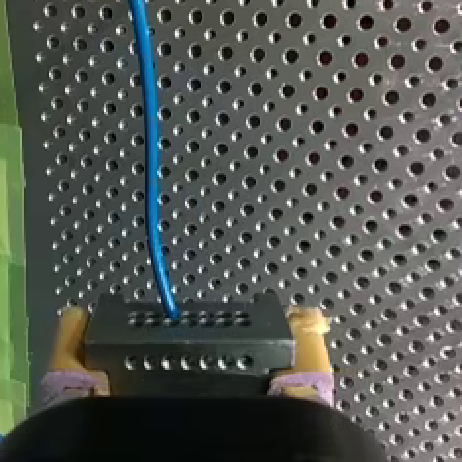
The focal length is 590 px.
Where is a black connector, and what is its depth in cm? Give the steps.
Location: (187, 346)
Edges: (83, 346), (291, 343)
Apparent size = sqrt((291 - 83)^2 + (346 - 343)^2) = 208 px
Real size ≈ 3.8 cm
Distance = focal length * real size / apparent size = 590 * 3.8 / 208 = 10.8 cm
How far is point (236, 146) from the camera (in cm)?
37.3
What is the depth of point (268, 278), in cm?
40.4
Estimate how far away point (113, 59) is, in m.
0.380
